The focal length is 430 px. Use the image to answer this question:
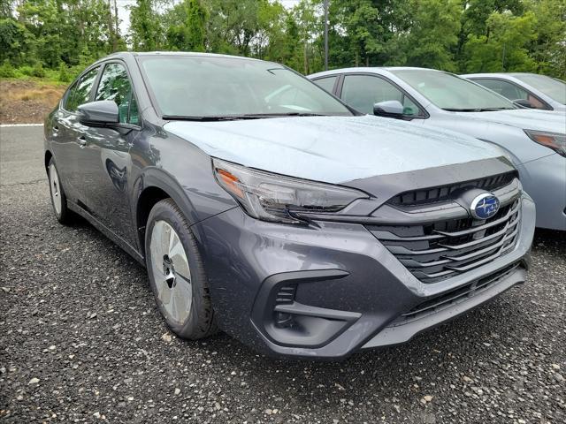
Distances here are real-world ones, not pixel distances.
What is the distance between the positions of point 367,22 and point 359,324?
131 ft

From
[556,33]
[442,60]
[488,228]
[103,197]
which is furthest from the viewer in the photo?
[442,60]

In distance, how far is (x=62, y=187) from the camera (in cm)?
387

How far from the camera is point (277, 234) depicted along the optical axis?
5.35 ft

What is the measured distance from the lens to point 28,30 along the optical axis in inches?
1172

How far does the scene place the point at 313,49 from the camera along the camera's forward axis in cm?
4647

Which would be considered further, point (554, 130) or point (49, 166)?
point (49, 166)

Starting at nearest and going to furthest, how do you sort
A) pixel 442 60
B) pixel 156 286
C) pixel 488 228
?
pixel 488 228, pixel 156 286, pixel 442 60

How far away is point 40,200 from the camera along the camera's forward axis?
522 centimetres

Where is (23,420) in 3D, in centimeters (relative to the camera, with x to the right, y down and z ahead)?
(-104, 83, 172)

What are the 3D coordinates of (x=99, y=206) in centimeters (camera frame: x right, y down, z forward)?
(-128, -4, 301)

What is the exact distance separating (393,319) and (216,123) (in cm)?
137

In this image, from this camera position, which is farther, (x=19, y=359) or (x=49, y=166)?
(x=49, y=166)

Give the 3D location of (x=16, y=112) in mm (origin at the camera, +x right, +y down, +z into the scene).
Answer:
(-10493, -3915, 16984)

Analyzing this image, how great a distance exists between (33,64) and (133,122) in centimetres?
3001

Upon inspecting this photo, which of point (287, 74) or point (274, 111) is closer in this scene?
point (274, 111)

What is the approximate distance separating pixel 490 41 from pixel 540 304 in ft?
124

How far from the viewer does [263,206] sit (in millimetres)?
1692

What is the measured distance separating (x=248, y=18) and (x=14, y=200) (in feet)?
146

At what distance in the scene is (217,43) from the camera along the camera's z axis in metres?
43.9

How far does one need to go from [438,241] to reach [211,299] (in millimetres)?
985

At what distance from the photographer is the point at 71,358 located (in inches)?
83.4

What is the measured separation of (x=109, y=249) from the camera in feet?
11.6
